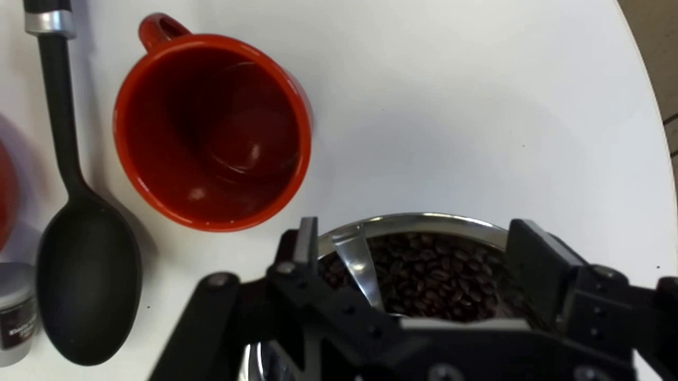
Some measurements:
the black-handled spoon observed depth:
26 cm
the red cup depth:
26 cm
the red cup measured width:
9 cm
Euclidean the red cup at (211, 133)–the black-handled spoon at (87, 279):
13 cm
